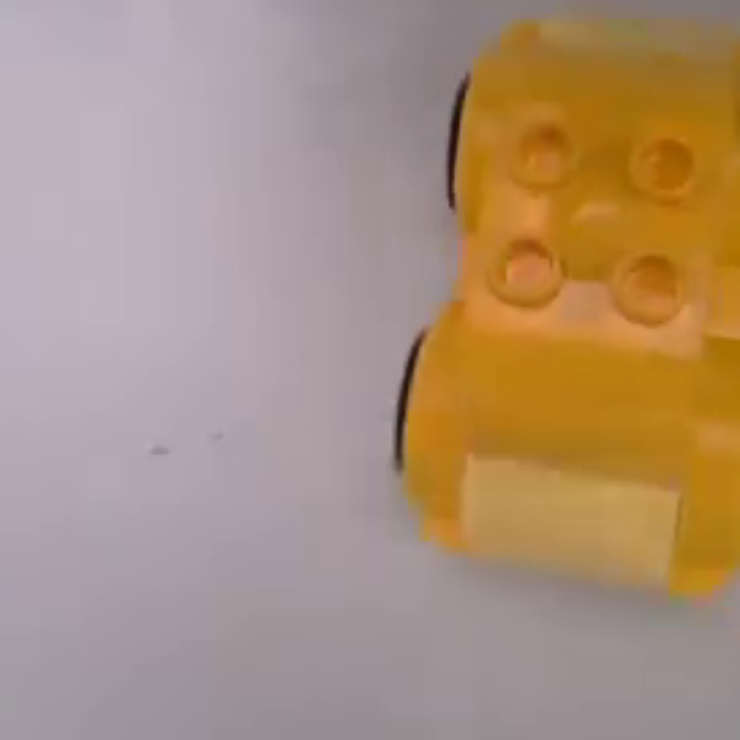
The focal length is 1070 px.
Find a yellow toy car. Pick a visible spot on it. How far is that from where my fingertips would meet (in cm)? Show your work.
Where the fingertips would meet: at (458, 632), depth ≈ 9.5 cm
Yellow toy car: at (580, 428), depth ≈ 15.1 cm
Forward = object depth - fingertip depth = 15.1 - 9.5 = 5.6 cm
Right of the fingertips ≈ 1.8 cm
Down from the fingertips ≈ -0.9 cm
Distance = sqrt(forward^2 + right^2 + down^2) = sqrt(5.6^2 + 1.8^2 + (-0.9)^2) = 6.0 cm
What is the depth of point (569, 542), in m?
0.156
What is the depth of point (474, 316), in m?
0.156
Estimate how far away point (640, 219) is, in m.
0.151
